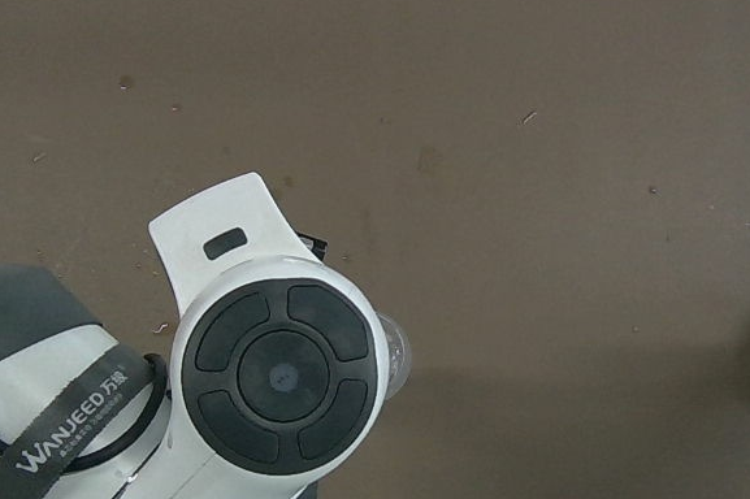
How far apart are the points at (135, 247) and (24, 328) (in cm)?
54.9
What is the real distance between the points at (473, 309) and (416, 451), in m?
0.146
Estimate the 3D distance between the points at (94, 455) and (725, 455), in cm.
67.9
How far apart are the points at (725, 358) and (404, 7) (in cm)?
46.5
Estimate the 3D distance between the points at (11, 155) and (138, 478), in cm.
64.2
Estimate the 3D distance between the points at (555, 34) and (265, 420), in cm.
69.7
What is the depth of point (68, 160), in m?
0.879
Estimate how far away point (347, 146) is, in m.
0.877
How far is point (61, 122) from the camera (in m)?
0.880
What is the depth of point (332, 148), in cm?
87.7
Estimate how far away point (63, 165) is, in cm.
87.7
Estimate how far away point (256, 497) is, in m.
0.315
